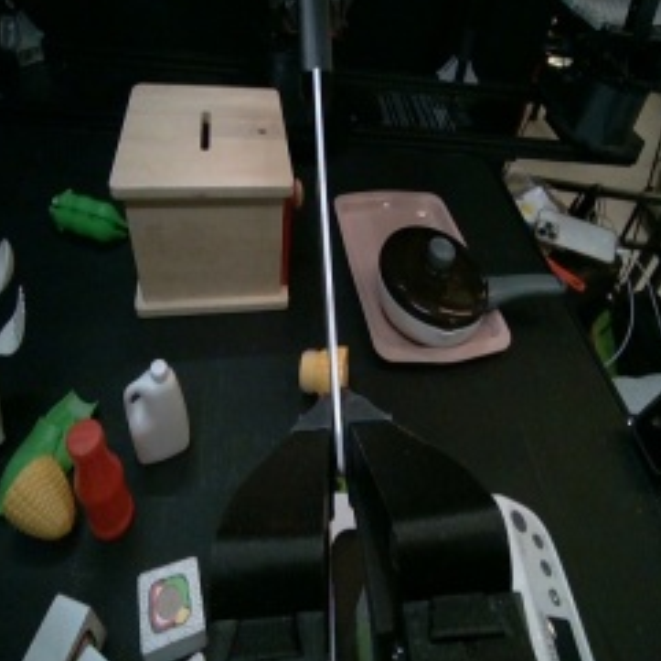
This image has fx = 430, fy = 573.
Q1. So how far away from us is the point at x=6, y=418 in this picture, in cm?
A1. ~27.3 cm

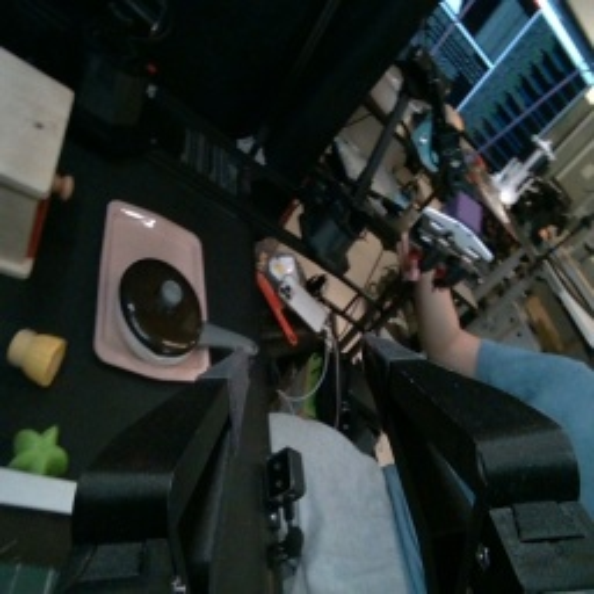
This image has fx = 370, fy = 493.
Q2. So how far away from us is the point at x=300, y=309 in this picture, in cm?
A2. ~71.7 cm

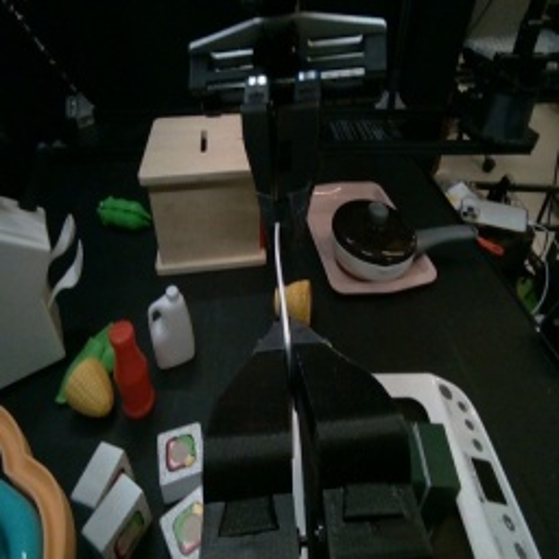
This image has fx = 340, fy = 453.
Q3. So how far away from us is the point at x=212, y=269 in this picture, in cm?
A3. ~39.2 cm

